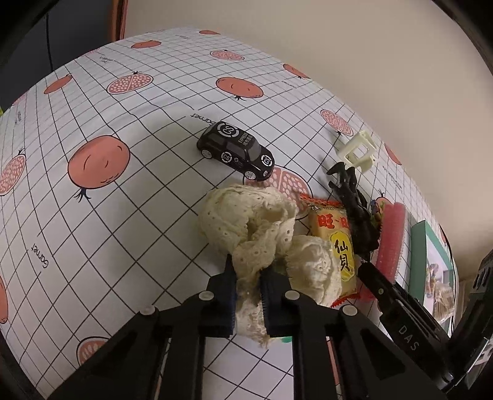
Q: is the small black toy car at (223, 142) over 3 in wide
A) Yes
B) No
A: B)
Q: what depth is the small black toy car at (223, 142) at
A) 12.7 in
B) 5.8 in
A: B)
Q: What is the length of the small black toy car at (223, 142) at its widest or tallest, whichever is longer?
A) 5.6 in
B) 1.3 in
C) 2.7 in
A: C)
